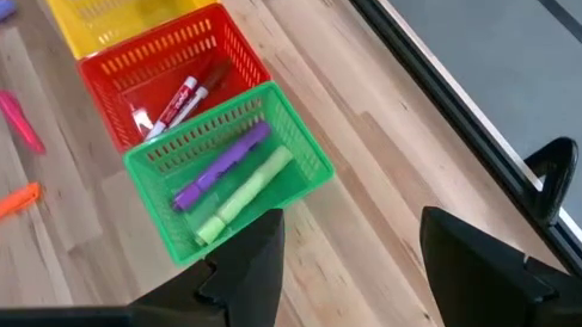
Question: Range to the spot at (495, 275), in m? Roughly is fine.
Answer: I'd say 0.07 metres.

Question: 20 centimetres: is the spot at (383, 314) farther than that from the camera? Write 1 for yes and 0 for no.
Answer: 1

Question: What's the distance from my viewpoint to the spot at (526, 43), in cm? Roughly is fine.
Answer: It's 150 centimetres away.

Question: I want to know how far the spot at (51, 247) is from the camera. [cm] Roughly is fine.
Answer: About 37 centimetres.

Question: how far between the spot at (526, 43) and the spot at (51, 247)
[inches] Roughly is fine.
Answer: Looks like 68 inches.

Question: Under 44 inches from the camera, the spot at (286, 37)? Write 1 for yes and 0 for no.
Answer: 1

